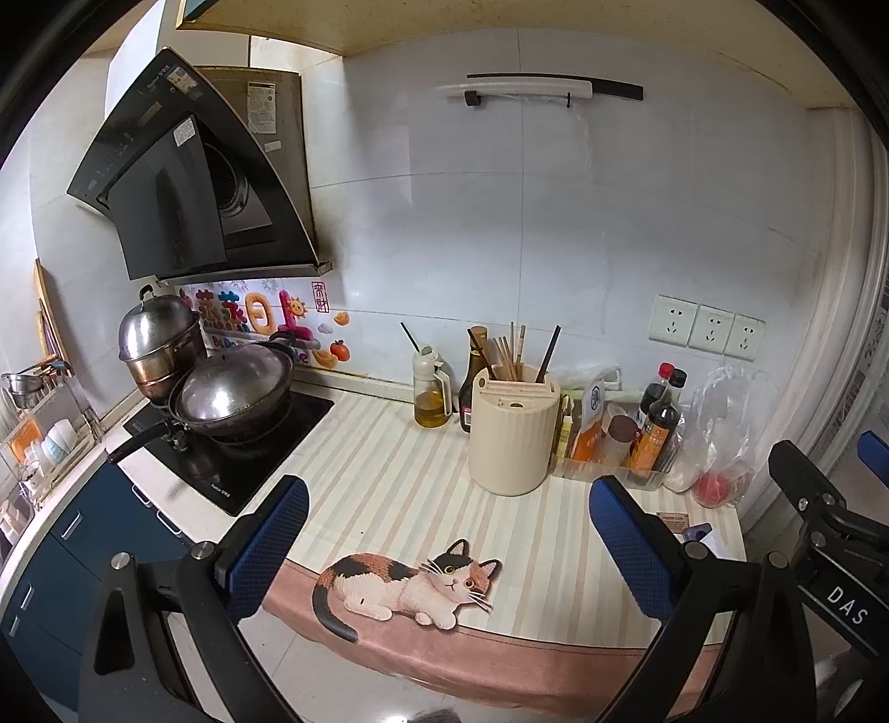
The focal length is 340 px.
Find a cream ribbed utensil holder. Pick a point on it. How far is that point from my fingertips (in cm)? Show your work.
Where the fingertips would meet: pixel (446, 467), depth ≈ 13.1 cm
Cream ribbed utensil holder: pixel (514, 415), depth ≈ 48.5 cm
Ahead = object depth - fingertip depth = 48.5 - 13.1 = 35.4 cm
Right of the fingertips ≈ 9.8 cm
Down from the fingertips ≈ 2.0 cm
Straight-line distance = √(ahead² + right² + down²) = √(35.4² + 9.8² + 2.0²) = 36.8 cm
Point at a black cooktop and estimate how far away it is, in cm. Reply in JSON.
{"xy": [226, 473], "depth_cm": 61.1}
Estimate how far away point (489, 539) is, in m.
0.506
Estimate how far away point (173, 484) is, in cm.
56.6
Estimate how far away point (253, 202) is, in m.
0.538
